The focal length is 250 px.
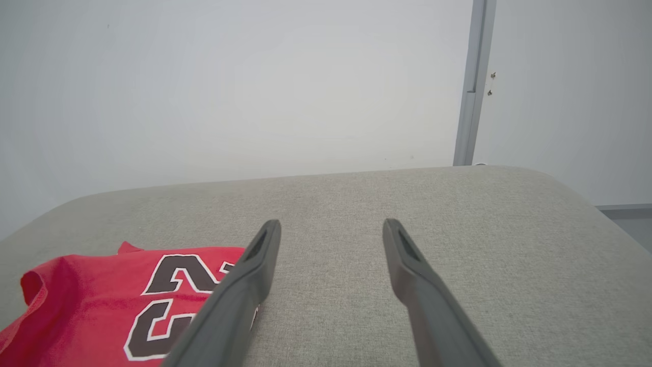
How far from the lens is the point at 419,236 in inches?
12.01

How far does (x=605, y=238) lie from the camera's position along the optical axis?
0.28 m

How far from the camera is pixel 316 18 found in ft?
1.71

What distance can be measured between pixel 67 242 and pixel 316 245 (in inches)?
17.01

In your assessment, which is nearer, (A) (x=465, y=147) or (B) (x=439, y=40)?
(B) (x=439, y=40)

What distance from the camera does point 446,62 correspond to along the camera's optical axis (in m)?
0.55

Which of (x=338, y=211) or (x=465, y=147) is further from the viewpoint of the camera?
(x=465, y=147)

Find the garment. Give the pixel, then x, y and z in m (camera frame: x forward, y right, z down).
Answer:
(102, 300), at (0.203, -0.187, 0.101)

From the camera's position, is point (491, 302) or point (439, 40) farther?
point (439, 40)

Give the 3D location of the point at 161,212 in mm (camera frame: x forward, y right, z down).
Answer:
(440, -289, 56)

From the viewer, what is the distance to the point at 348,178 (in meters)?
0.46

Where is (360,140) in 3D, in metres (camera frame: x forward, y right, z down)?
(0.651, 0.091, -0.102)

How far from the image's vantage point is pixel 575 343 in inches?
7.31

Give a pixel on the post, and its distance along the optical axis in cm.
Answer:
(473,81), 60.6 cm

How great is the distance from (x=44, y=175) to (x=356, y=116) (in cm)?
105.9

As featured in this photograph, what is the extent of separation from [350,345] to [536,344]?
147 mm

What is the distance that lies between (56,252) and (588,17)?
1127mm

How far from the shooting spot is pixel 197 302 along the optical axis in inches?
7.72

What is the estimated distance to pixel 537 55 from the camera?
572 millimetres
